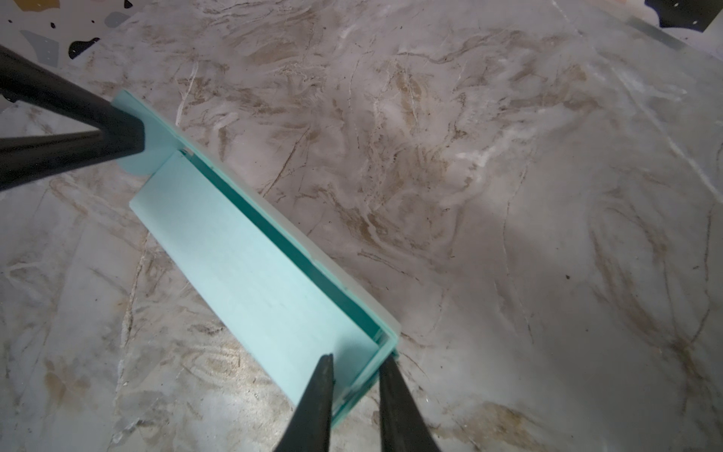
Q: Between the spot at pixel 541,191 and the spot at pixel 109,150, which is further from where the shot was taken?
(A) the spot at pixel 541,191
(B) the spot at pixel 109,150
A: (A)
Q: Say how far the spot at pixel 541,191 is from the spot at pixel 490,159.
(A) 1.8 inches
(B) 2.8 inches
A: (A)
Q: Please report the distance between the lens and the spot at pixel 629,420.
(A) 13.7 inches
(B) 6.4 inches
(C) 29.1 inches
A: (B)
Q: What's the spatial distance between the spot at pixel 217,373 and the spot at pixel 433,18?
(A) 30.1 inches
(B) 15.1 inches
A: (B)
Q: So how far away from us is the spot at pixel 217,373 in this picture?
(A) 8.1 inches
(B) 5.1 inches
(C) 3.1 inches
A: (A)
